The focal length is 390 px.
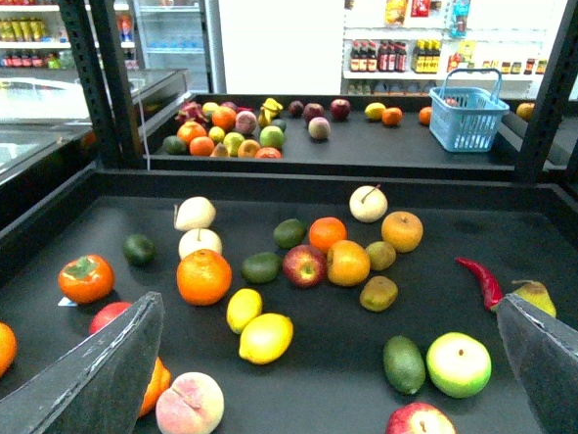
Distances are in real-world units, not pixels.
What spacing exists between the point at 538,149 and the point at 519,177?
94 mm

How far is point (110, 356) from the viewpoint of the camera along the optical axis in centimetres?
7.6

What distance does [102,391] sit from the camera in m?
0.074

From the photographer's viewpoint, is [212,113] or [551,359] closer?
[551,359]

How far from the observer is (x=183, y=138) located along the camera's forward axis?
1.414 meters

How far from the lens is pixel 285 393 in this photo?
0.547 meters

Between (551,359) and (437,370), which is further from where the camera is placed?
(437,370)

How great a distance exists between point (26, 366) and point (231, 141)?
95.3cm

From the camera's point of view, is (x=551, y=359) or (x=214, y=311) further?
(x=214, y=311)

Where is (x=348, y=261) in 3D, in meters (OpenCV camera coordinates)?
(0.110, 0.081, 0.717)

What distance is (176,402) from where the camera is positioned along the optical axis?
0.464 m

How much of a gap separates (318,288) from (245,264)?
5.67 inches

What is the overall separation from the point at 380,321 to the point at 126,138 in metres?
0.809

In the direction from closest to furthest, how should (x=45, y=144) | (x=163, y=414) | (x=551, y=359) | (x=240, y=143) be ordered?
(x=551, y=359) → (x=163, y=414) → (x=45, y=144) → (x=240, y=143)

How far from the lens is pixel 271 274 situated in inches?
29.03

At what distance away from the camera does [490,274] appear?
733 millimetres

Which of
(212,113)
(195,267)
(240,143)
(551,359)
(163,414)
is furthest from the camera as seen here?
(212,113)

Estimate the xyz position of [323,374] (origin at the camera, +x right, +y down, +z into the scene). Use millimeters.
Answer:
(51, 233, 571)

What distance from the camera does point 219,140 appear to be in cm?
149.1

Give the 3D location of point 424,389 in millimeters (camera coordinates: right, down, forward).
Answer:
(192, 244, 542)

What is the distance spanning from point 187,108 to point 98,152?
0.621 m

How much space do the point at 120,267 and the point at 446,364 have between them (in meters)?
0.622

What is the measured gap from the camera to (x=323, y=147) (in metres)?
1.576
